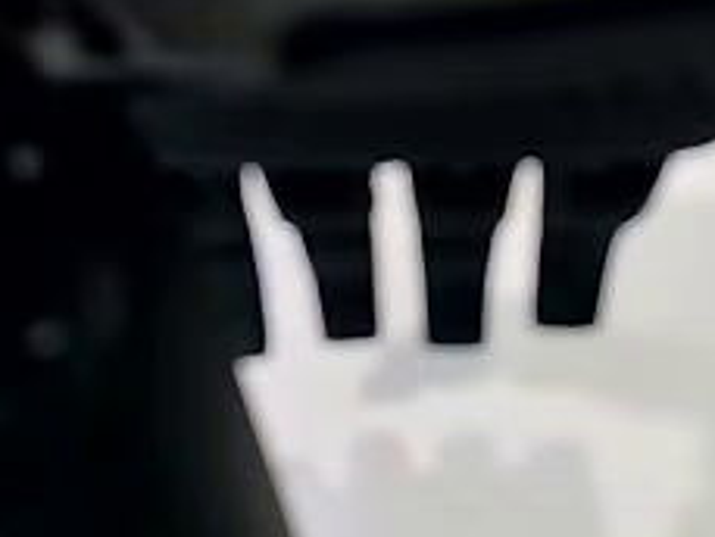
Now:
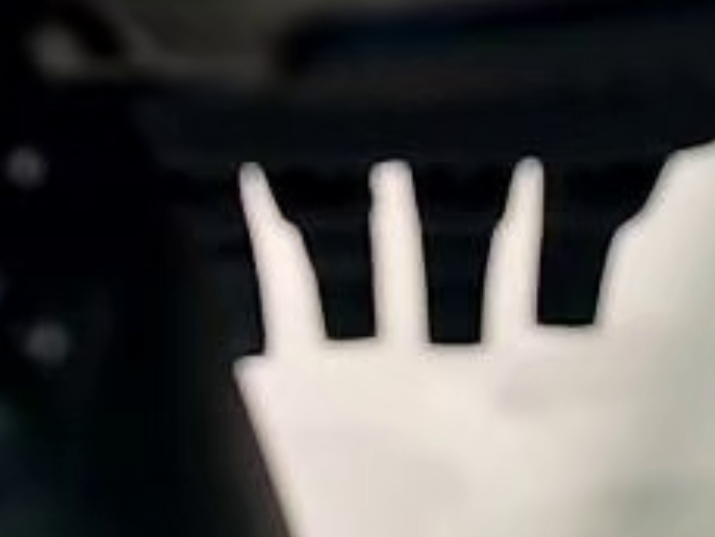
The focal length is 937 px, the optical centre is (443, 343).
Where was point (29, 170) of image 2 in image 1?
on the gripper
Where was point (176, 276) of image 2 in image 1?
on the gripper
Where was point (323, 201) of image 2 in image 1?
on the gripper
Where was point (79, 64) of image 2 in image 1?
on the gripper
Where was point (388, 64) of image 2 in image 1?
on the gripper
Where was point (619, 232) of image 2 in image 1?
on the gripper
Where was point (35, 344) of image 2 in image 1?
on the gripper
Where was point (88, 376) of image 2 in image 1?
on the gripper
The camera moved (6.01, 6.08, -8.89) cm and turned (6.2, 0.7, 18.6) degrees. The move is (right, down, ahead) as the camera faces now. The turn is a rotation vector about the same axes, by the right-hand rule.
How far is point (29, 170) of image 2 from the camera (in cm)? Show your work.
Match in image 1: it moves with the camera, so can't triangulate
Depth by eye ≈ 5.9 cm
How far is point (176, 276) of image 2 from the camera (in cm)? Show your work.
Match in image 1: it moves with the camera, so can't triangulate
Depth by eye ≈ 7.1 cm
